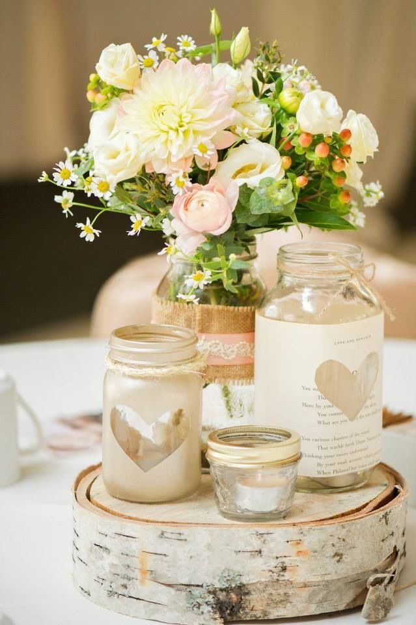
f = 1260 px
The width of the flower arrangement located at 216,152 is 9.5in.
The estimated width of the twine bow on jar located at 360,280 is 2.4in.
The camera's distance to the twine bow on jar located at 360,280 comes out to 39.8in.
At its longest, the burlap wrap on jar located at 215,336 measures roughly 4.1in.
